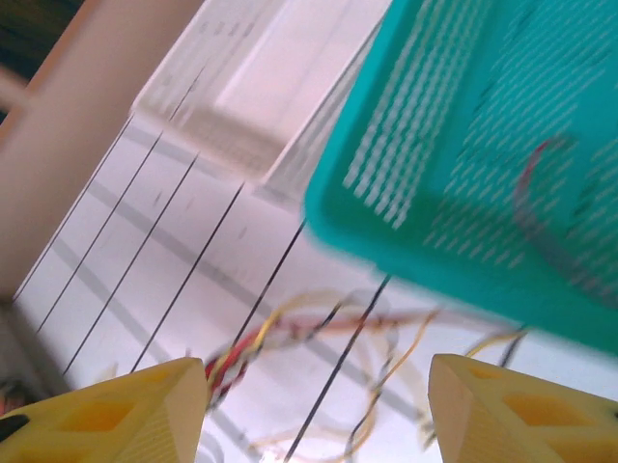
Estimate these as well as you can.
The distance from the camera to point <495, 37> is 320 mm.
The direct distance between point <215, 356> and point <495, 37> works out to 377 mm.
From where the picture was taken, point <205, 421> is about 339 mm away.
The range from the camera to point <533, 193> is 272 mm.
